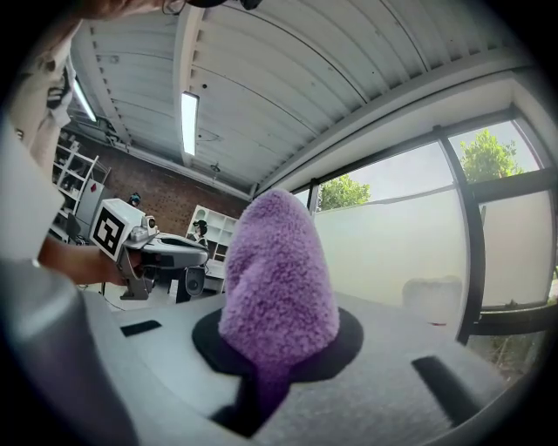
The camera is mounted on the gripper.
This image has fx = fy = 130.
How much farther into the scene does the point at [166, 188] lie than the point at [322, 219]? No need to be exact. 0.8 meters
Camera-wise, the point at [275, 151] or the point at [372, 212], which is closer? the point at [372, 212]
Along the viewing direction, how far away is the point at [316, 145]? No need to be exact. 1.6 meters
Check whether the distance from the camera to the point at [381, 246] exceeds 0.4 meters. yes
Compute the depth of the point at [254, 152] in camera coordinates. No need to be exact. 2.2 meters
